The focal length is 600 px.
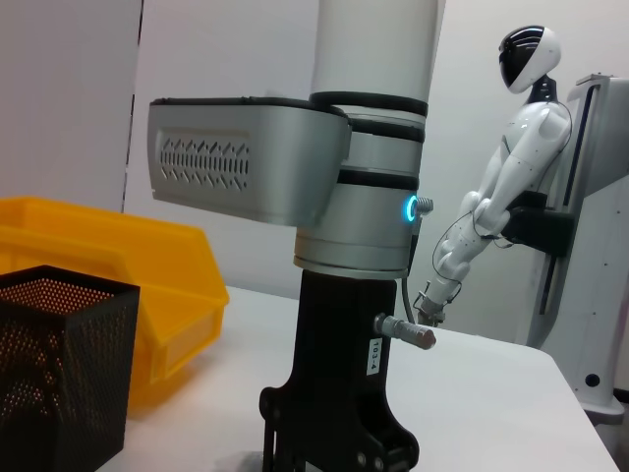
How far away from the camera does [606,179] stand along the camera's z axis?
1795 mm

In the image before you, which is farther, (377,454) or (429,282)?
(429,282)

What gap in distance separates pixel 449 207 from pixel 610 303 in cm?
76.0

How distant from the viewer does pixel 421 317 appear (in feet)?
6.620

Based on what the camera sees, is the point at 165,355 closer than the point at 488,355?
Yes

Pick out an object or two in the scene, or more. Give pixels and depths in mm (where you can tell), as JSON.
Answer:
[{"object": "black mesh pen holder", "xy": [59, 365]}, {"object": "yellow trash can", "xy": [182, 286], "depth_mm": 551}]

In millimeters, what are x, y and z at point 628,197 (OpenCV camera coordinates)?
(943, -121, 1782)

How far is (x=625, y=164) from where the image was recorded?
1775 mm

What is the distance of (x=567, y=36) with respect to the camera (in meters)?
2.286

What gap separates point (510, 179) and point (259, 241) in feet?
3.808

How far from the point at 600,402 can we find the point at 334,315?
1899 millimetres

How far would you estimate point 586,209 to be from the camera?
182.1 centimetres

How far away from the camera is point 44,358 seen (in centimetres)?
31.5

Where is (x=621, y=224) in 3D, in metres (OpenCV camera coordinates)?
(0.931, -0.041, 1.799)

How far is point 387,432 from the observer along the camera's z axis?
0.300 metres

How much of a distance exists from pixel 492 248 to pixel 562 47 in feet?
2.652

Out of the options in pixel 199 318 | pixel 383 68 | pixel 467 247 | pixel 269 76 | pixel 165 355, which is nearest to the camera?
pixel 383 68

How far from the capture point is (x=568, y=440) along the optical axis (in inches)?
19.85
